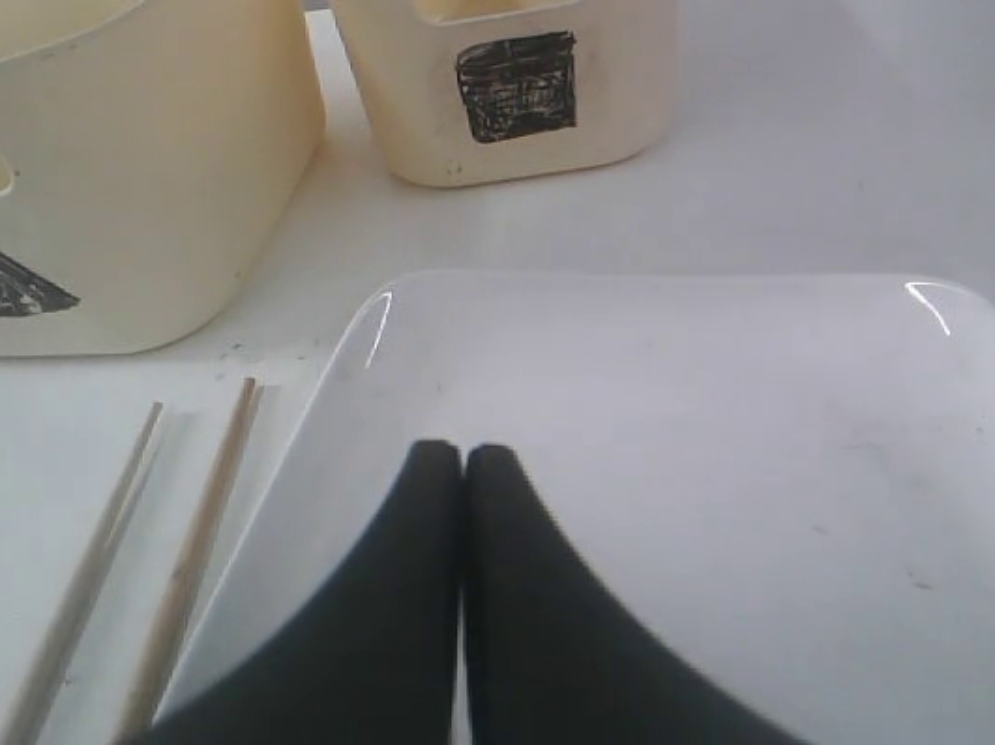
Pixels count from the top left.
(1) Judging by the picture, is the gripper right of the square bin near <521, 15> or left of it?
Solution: Left
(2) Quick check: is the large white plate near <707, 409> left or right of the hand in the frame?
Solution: Right
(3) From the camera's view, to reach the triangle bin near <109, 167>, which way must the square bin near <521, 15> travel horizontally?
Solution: Left
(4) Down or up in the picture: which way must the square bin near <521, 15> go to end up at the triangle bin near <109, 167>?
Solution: Down
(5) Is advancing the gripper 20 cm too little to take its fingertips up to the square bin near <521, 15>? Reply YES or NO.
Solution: YES
